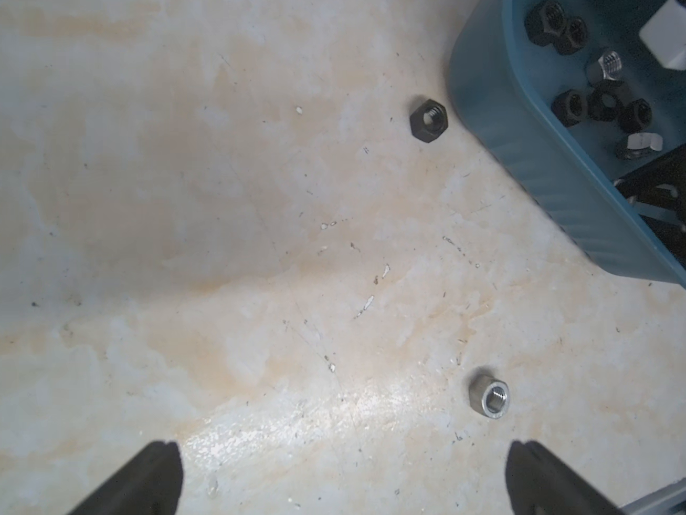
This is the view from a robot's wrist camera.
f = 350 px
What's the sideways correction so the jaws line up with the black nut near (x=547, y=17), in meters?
Right by 0.151 m.
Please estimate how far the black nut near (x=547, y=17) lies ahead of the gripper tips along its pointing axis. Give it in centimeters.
Around 22.8 cm.
